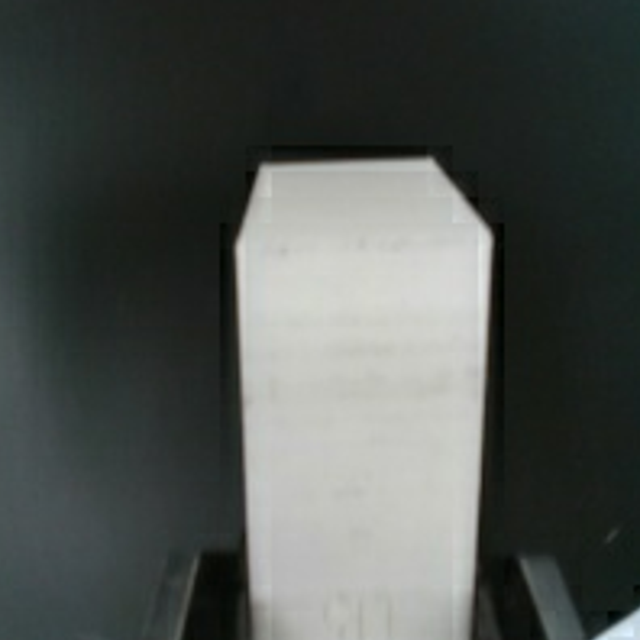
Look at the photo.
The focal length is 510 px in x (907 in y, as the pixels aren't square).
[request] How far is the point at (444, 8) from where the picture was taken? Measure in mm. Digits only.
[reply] 100
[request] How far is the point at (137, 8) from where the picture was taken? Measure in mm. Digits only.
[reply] 96
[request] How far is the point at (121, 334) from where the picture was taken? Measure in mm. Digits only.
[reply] 105
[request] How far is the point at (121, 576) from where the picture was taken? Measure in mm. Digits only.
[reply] 114
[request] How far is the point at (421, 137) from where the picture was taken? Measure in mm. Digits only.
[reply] 103
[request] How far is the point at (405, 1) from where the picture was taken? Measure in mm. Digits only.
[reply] 99
